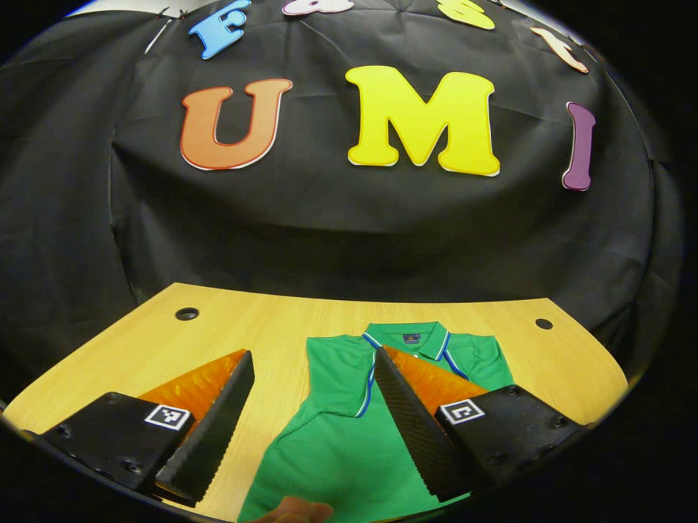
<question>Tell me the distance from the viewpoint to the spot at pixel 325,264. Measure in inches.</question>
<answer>20.5 inches</answer>
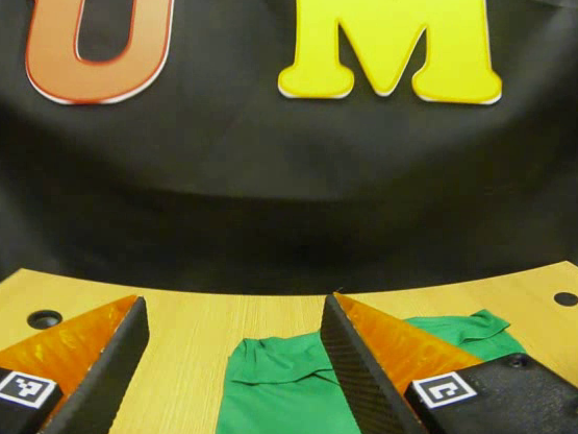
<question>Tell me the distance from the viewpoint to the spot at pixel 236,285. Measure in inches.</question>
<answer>20.5 inches</answer>
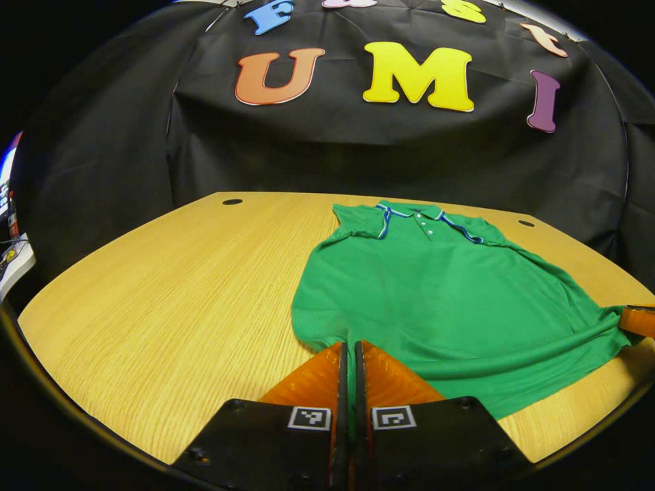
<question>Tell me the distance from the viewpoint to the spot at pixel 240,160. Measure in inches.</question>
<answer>25.9 inches</answer>
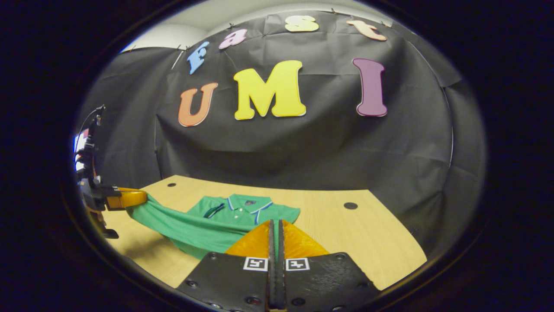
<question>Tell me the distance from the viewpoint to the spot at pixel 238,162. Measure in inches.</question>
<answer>26.1 inches</answer>
